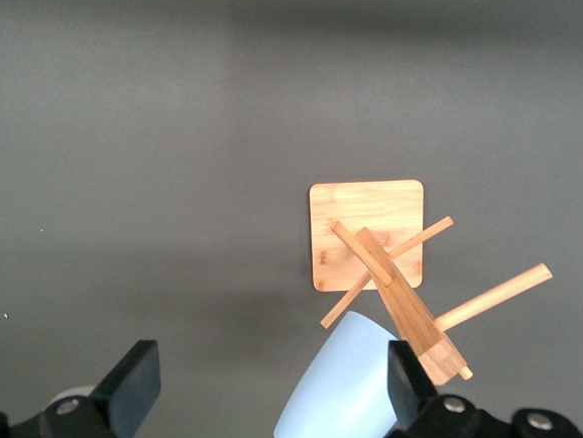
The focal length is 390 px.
pixel of the cup: (339, 398)
depth of the spot at pixel (253, 229): 57.9cm
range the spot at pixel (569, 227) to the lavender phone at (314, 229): Not in the image
